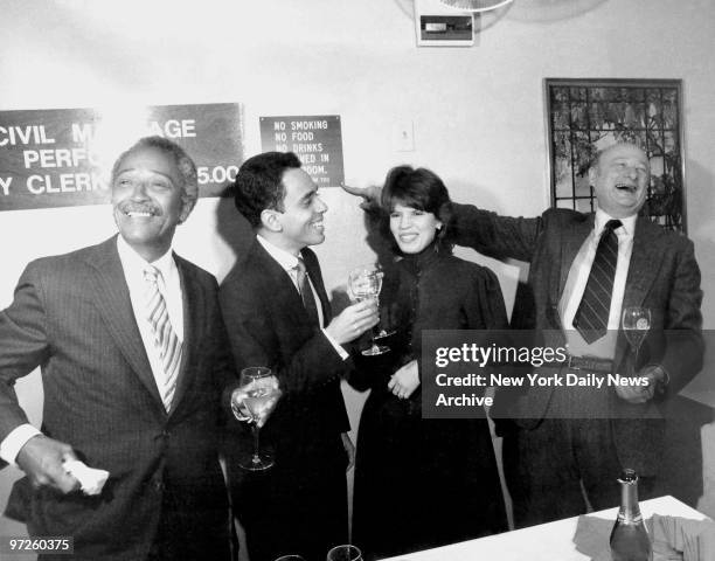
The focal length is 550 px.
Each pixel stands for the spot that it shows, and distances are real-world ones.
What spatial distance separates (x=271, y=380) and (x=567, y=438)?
1003mm

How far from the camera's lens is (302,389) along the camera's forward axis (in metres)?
1.55

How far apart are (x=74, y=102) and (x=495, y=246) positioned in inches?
50.5

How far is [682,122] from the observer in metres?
1.88

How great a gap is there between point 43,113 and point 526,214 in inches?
56.2

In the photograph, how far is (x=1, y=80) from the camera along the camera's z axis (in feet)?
4.44

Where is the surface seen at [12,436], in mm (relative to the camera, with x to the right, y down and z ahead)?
(-826, 373, 1308)

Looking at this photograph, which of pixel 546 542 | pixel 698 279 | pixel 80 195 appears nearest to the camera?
pixel 546 542

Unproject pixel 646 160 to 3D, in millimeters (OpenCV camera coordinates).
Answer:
(942, -390, 1780)

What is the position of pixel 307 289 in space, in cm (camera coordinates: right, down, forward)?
(-14, 3, 158)

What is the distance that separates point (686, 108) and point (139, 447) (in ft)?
6.70

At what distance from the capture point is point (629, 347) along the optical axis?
1729mm

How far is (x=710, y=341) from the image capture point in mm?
1948

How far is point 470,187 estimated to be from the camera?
68.8 inches

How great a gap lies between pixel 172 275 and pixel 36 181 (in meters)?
0.40

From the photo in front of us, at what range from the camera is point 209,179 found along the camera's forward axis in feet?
4.86

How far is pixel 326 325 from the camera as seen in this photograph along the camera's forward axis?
1.58 meters

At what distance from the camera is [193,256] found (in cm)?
147

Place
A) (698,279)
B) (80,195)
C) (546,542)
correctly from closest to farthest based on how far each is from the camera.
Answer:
(546,542) → (80,195) → (698,279)

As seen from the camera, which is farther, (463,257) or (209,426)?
(463,257)

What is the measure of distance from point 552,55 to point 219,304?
51.9 inches

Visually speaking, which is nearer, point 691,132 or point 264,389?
point 264,389
